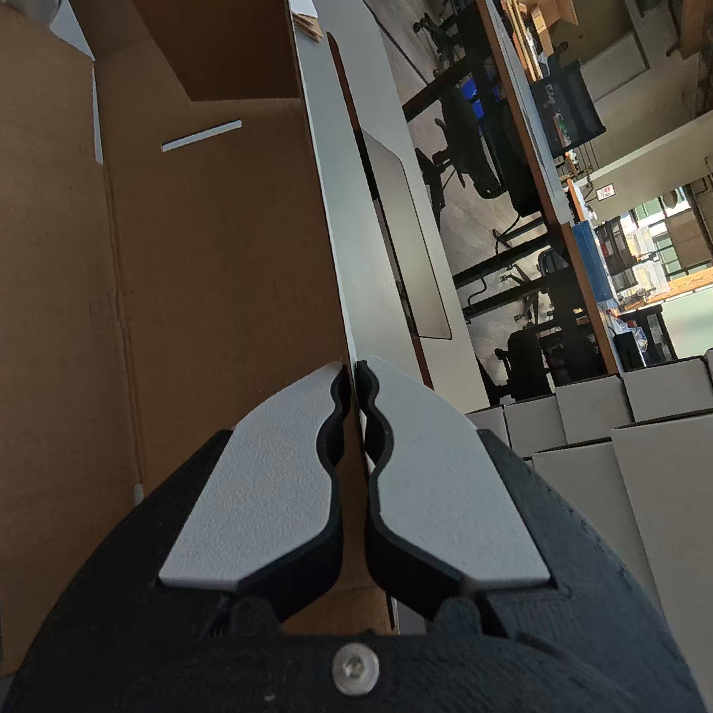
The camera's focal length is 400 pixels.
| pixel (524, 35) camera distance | 399.2 cm |
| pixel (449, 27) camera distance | 476.8 cm |
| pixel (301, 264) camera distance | 15.1 cm |
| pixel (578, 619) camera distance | 5.6 cm |
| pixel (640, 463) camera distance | 21.3 cm |
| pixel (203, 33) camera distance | 15.3 cm |
